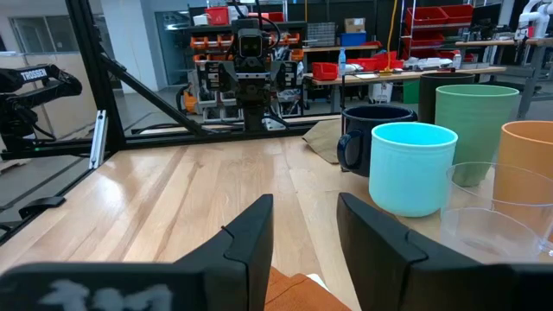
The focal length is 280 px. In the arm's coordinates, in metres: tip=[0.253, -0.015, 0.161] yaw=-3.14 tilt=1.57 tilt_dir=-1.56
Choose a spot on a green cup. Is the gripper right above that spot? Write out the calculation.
Green cup: at (475, 106)
Spot straight below the gripper: below the picture
Gap right in the picture ≈ 0.217 m
Gap up in the picture ≈ 0.226 m
Picture right, in the arm's axes = (cos(yaw), sin(yaw)) = (cos(-3.14), sin(-3.14)) = (-1.000, -0.002)
Picture up, in the arm's axes = (-sin(yaw), cos(yaw)) = (0.002, -1.000)
Move = gap right × picture right + gap up × picture up = 0.217 × (-1.000, -0.002) + 0.226 × (0.002, -1.000) = (-0.217, -0.226) m
New position = tip + move = (0.253, -0.015) + (-0.217, -0.226) = (0.036, -0.241) m
Length of the move = √((-0.217)² + (-0.226)²) = 0.313 m
Lined up (within 0.02 m)? 0.313 ≥ 0.02, so no
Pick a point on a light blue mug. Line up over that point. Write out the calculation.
Light blue mug: at (413, 146)
Spot straight below the gripper: below the picture
Gap right in the picture ≈ 0.118 m
Gap up in the picture ≈ 0.161 m
Picture right, in the arm's axes = (cos(yaw), sin(yaw)) = (cos(-3.14), sin(-3.14)) = (-1.000, -0.002)
Picture up, in the arm's axes = (-sin(yaw), cos(yaw)) = (0.002, -1.000)
Move = gap right × picture right + gap up × picture up = 0.118 × (-1.000, -0.002) + 0.161 × (0.002, -1.000) = (-0.118, -0.161) m
New position = tip + move = (0.253, -0.015) + (-0.118, -0.161) = (0.135, -0.176) m
Length of the move = √((-0.118)² + (-0.161)²) = 0.200 m
Already lined up (within 0.02 m)? 0.200 ≥ 0.02, so no
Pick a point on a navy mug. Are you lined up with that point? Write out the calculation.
Navy mug: at (356, 126)
Spot straight below the gripper: below the picture
Gap right in the picture ≈ 0.094 m
Gap up in the picture ≈ 0.284 m
Picture right, in the arm's axes = (cos(yaw), sin(yaw)) = (cos(-3.14), sin(-3.14)) = (-1.000, -0.002)
Picture up, in the arm's axes = (-sin(yaw), cos(yaw)) = (0.002, -1.000)
Move = gap right × picture right + gap up × picture up = 0.094 × (-1.000, -0.002) + 0.284 × (0.002, -1.000) = (-0.093, -0.284) m
New position = tip + move = (0.253, -0.015) + (-0.093, -0.284) = (0.160, -0.299) m
Length of the move = √((-0.093)² + (-0.284)²) = 0.299 m
Lined up (within 0.02 m)? 0.299 ≥ 0.02, so no
